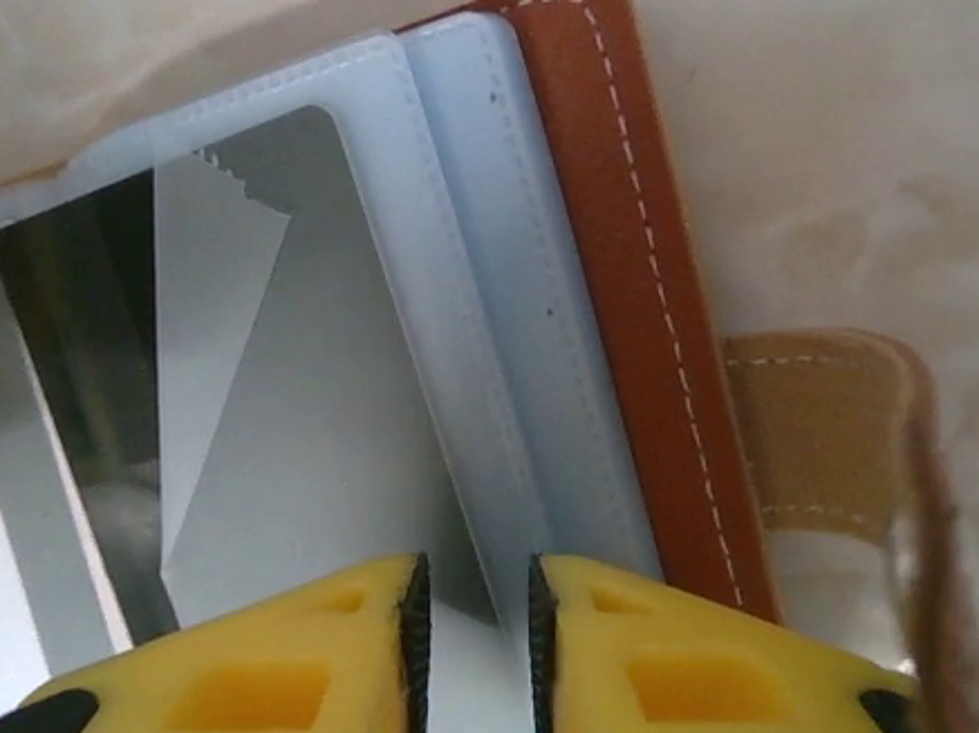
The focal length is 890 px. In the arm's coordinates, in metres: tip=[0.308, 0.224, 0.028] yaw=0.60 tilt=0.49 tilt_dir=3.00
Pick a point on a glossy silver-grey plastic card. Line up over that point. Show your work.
Glossy silver-grey plastic card: pixel (321, 458)
Where the gripper would land: (499, 573)
Gap right in the image ≈ -0.023 m
Gap up in the image ≈ 0.011 m
Image right, in the arm's axes = (cos(yaw), sin(yaw)) = (cos(0.60), sin(0.60)) = (0.825, 0.565)
Image up, in the arm's axes = (-sin(yaw), cos(yaw)) = (-0.565, 0.825)
Move = gap right × image right + gap up × image up = -0.023 × (0.825, 0.565) + 0.011 × (-0.565, 0.825) = (-0.025, -0.004) m
Goal = tip + move = (0.308, 0.224) + (-0.025, -0.004) = (0.283, 0.220) m
Length of the move = √((-0.025)² + (-0.004)²) = 0.025 m
Lined up already (within 0.02 m)? 0.025 ≥ 0.02, so no
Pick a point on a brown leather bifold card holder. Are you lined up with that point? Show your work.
Brown leather bifold card holder: pixel (621, 256)
Where the gripper would land: (499, 573)
Gap right in the image ≈ 0.011 m
Gap up in the image ≈ 0.036 m
Image right, in the arm's axes = (cos(yaw), sin(yaw)) = (cos(0.60), sin(0.60)) = (0.825, 0.565)
Image up, in the arm's axes = (-sin(yaw), cos(yaw)) = (-0.565, 0.825)
Move = gap right × image right + gap up × image up = 0.011 × (0.825, 0.565) + 0.036 × (-0.565, 0.825) = (-0.011, 0.036) m
Goal = tip + move = (0.308, 0.224) + (-0.011, 0.036) = (0.297, 0.260) m
Length of the move = √((-0.011)² + 0.036²) = 0.038 m
Lined up (within 0.02 m)? 0.038 ≥ 0.02, so no
